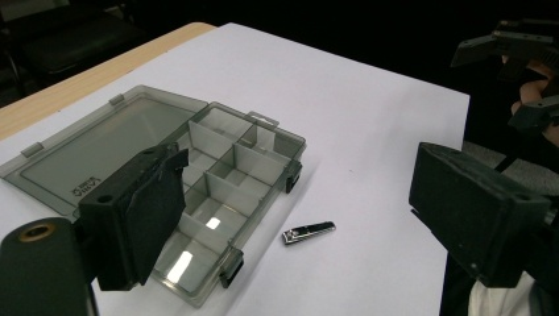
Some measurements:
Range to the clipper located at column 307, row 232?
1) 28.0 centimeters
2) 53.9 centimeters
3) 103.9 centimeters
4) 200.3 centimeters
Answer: 1
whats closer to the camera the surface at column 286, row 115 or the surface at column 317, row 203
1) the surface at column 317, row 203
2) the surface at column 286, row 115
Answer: 1
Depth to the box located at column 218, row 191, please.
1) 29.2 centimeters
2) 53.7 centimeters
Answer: 1
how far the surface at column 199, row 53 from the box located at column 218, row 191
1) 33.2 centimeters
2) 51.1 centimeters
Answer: 1
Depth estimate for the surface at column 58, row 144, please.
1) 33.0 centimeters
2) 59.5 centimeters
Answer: 1
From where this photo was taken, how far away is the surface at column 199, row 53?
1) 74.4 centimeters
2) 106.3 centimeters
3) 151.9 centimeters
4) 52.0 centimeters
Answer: 4
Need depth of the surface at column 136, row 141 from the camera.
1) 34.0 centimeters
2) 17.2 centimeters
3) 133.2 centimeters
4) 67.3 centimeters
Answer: 1
